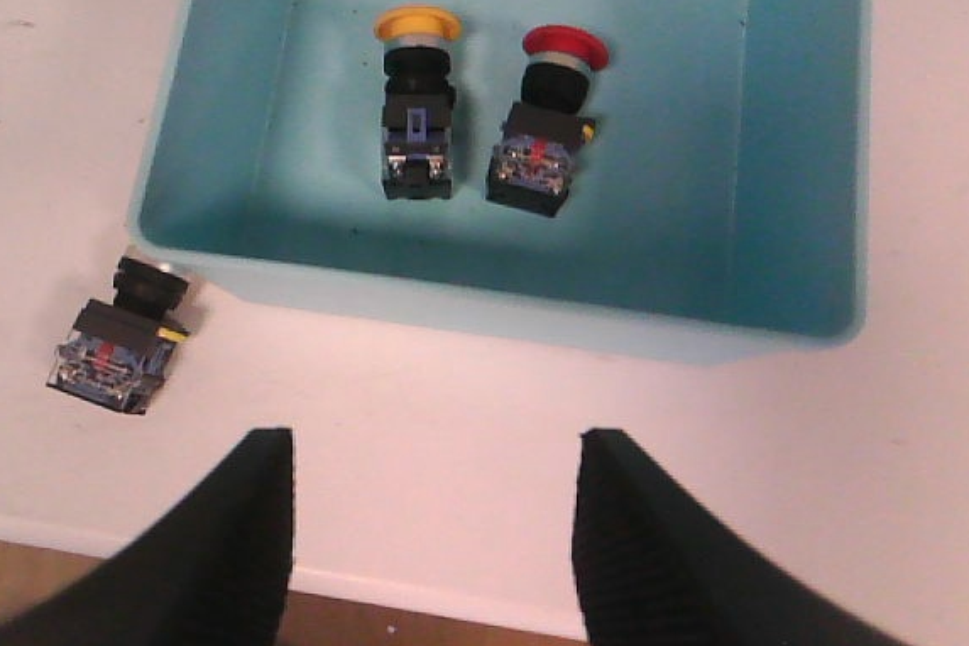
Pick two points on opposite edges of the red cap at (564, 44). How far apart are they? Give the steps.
Real span: about 3.7 cm
Edges: (526, 35), (607, 54)
Span in pixels = sqrt((607 - 526)^2 + (54 - 35)^2) = 83 px
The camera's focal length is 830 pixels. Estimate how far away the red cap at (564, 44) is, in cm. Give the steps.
Distance = focal length * real span / span in pixels = 830 * 3.7 / 83 = 37.0 cm
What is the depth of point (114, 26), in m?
0.407
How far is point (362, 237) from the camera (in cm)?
38.1
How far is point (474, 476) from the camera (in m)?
0.360
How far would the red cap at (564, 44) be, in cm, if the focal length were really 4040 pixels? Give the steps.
Distance = focal length * real span / span in pixels = 4040 * 3.7 / 83 = 180.1 cm
